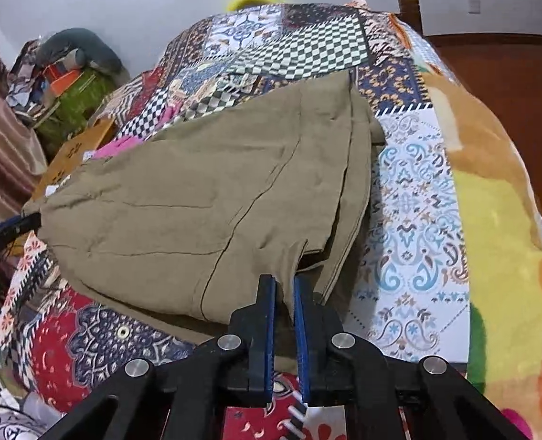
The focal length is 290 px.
From the camera, how far is the surface at (303, 58)? [mm] Answer in JSON.
Answer: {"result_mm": 500}
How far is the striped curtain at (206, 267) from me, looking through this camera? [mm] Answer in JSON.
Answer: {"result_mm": null}
Depth-wise, the surface at (213, 35) or the surface at (163, 180): which comes first? Answer in JSON.
Answer: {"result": "surface at (163, 180)"}
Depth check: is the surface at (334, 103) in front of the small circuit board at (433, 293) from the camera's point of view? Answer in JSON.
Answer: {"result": null}
what's the real distance the pants at (203, 193) to the surface at (469, 26)
[mm] Answer in JSON.
Answer: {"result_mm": 1875}
